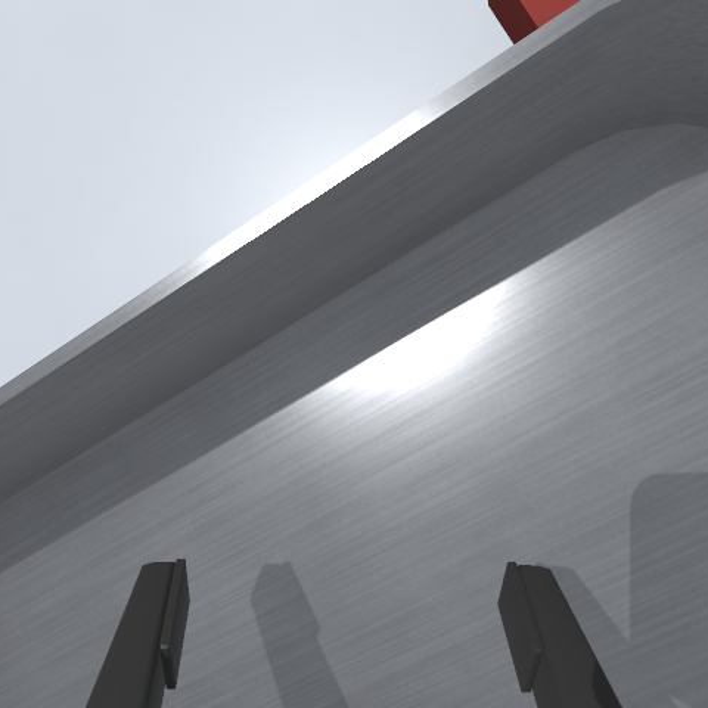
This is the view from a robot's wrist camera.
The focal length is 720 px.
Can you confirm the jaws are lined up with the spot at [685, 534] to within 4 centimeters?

No.

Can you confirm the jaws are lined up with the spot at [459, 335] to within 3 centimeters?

No.

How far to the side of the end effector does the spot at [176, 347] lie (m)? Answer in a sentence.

Relative to the jaws, the side-to-side position of the spot at [176, 347] is 0.036 meters to the left.

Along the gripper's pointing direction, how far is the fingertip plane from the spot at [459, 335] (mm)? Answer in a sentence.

Along the gripper's pointing direction, the spot at [459, 335] lies ahead of the fingertips by 49 millimeters.

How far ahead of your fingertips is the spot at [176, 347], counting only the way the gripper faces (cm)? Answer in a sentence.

Along where the gripper points, the separation between its tips and the spot at [176, 347] is 2.9 centimeters.

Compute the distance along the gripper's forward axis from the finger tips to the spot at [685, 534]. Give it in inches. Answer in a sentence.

Depth-wise, along the approach, the spot at [685, 534] lies in front of the fingers by 0.4 inches.

